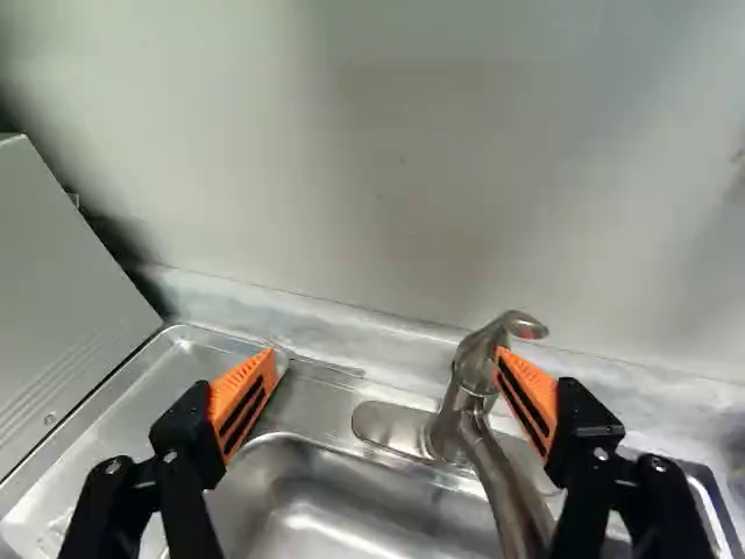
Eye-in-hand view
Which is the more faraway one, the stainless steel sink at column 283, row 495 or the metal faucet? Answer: the stainless steel sink
